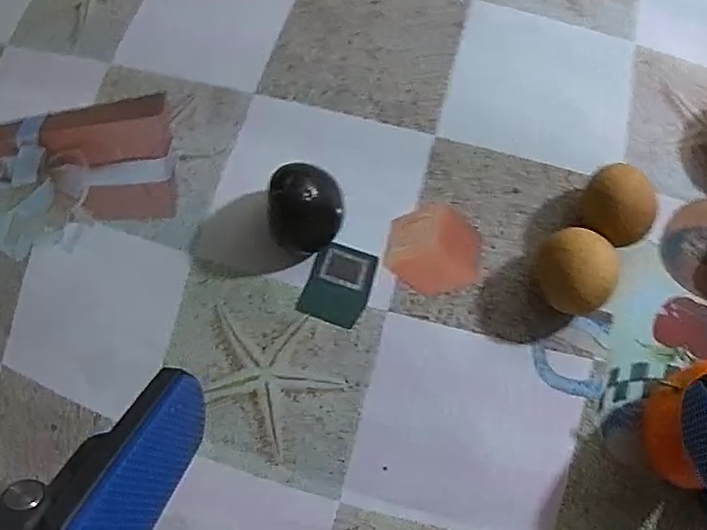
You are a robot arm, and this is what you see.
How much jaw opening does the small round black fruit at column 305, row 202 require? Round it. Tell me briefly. I'd put it at 0.02 meters.
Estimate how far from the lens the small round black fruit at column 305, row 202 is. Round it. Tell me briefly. I'd estimate 0.16 meters.
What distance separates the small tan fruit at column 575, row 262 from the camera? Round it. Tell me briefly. I'd say 0.16 meters.
